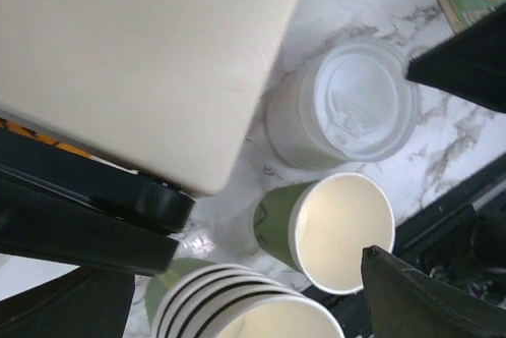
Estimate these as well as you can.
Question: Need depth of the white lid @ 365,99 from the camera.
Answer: ~12.2in

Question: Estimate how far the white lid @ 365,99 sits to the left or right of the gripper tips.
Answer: 3.3in to the right

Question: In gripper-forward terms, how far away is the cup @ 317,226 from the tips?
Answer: ~4.7in

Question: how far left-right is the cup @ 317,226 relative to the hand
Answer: 2.0in to the right

